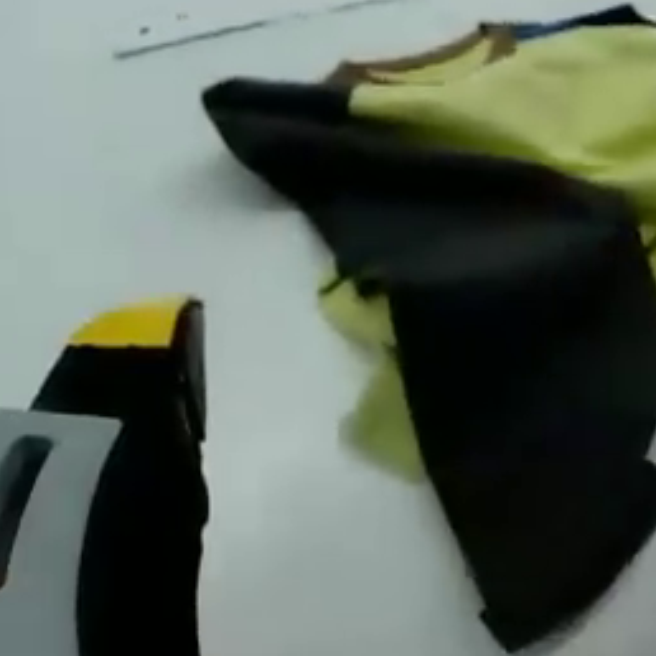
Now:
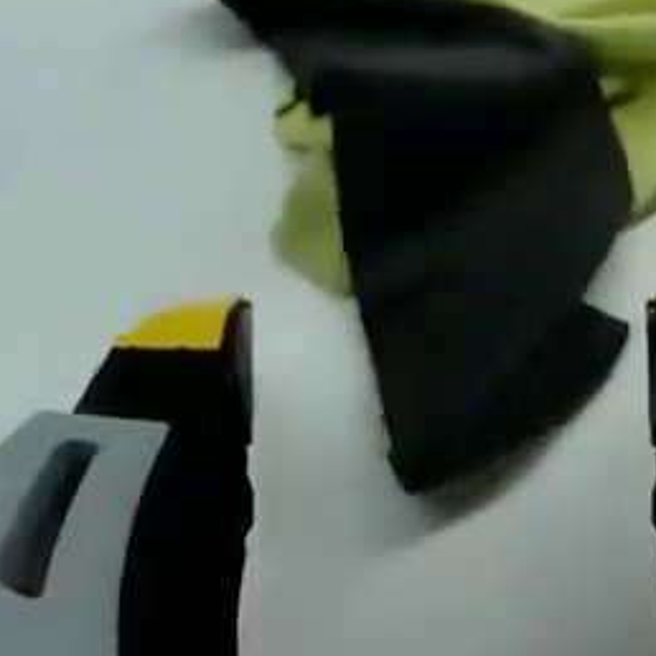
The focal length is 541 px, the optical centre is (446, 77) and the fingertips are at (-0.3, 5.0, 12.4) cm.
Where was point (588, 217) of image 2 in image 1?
[642, 388]
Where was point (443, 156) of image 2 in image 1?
[506, 355]
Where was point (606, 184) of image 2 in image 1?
[654, 350]
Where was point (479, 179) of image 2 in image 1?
[540, 369]
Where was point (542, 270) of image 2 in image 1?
[606, 441]
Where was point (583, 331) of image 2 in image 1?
[646, 484]
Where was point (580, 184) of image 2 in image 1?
[632, 357]
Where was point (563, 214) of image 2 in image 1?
[621, 391]
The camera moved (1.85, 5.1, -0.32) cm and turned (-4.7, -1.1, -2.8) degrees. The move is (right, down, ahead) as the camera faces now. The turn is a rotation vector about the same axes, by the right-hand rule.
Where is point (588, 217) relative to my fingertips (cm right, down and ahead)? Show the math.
In image 1: (642, 388)
Lens distortion: too large to triangulate
Depth by eye ≈ 15.9 cm
Right of the camera ≈ 4.4 cm
Down from the camera ≈ 4.3 cm
Offset = (right, down, depth) − fingertips = (4.4, 4.3, 15.9) − (-0.3, 5.0, 12.4) = (4.7, -0.7, 3.5) cm
Between the fingers? no
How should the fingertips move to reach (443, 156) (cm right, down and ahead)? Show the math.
In image 1: (506, 355)
Lens distortion: too large to triangulate
Depth by eye ≈ 16.3 cm
Right of the camera = (x − centre x) × depth ÷ focal length = (443 − 446) × 16.3 ÷ 541 = -0.1 cm
Down from the camera = (y − centre y) × depth ÷ focal length = (156 − 77) × 16.3 ÷ 541 = 2.4 cm
Offset = (right, down, depth) − fingertips = (-0.1, 2.4, 16.3) − (-0.3, 5.0, 12.4) = (0.2, -2.6, 3.9) cm
Between the fingers? no
